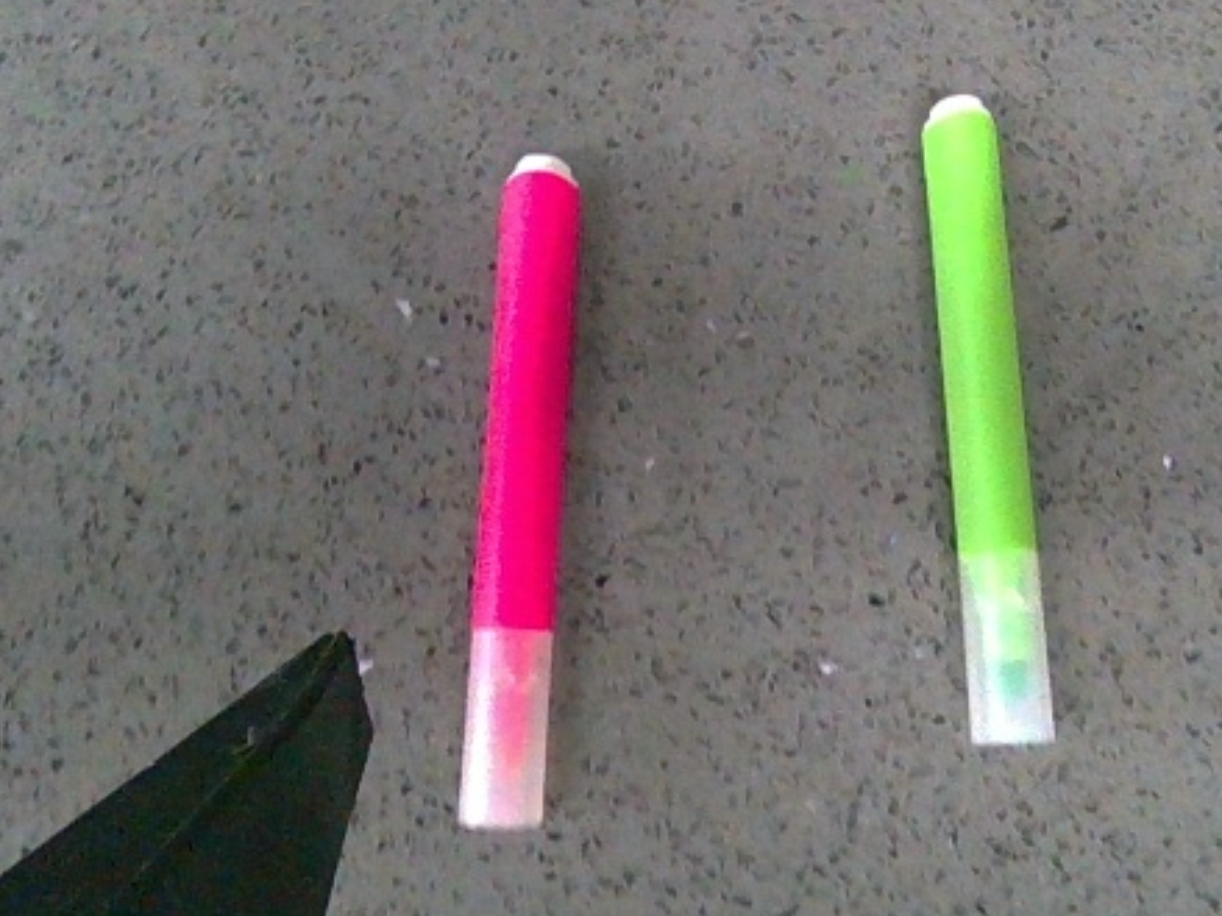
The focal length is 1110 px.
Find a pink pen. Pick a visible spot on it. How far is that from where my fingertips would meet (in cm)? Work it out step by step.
Where the fingertips would meet: at (801, 672), depth: about 10.0 cm
Pink pen: at (541, 207), depth: about 22.2 cm
Forward = object depth - fingertip depth = 22.2 - 10.0 = 12.2 cm
Right of the fingertips: about -4.2 cm
Down from the fingertips: about -6.6 cm
Total distance = sqrt(forward^2 + right^2 + down^2) = sqrt(12.2^2 + (-4.2)^2 + (-6.6)^2) = 14.5 cm
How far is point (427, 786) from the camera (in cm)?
20.5
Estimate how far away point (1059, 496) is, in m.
0.218
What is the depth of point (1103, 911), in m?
0.198
